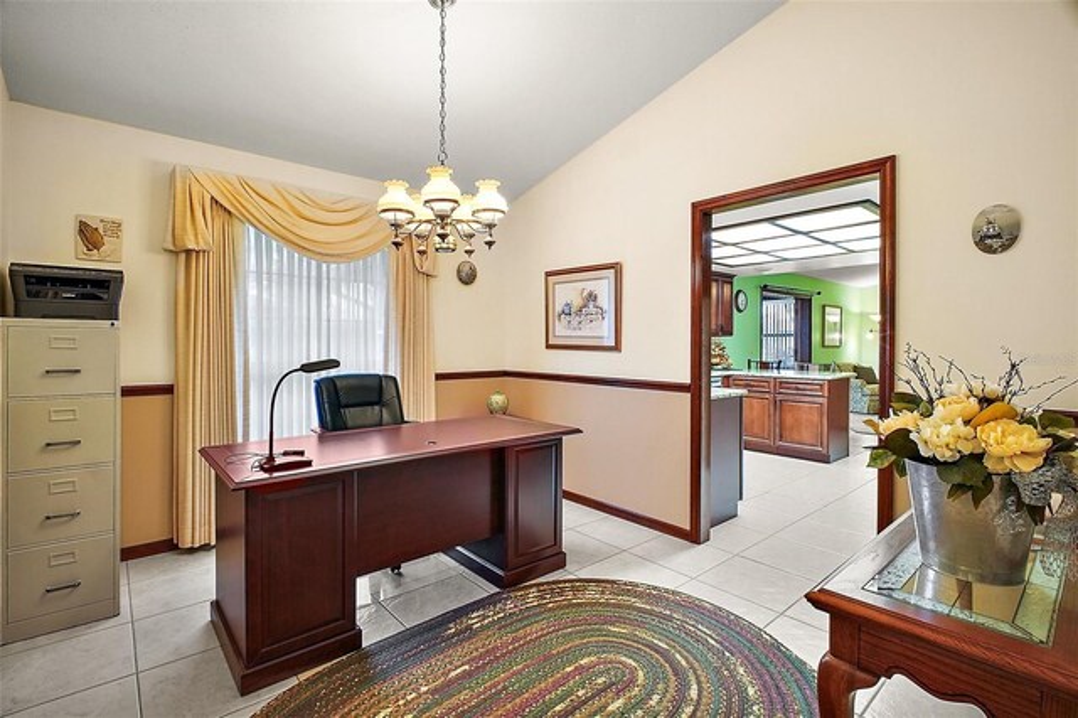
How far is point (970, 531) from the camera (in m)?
1.12
